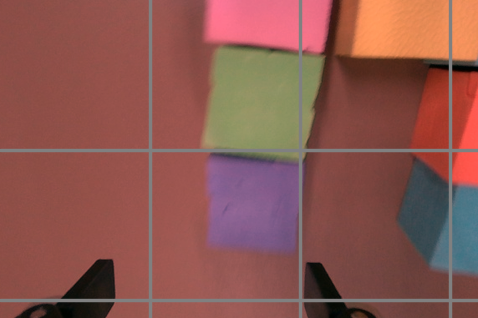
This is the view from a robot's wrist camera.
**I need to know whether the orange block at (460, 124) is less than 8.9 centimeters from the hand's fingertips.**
no

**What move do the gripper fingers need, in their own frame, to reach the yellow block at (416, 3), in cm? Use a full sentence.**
My fingers reach the yellow block at (416, 3) once I move 10.0 centimeters right, 13.6 centimeters up and 0.2 centimeters forward.

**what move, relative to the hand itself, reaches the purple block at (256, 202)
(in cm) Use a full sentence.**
To bring the fingertips to the purple block at (256, 202), the gripper must move 2.5 centimeters right, 3.2 centimeters up and 3.3 centimeters forward.

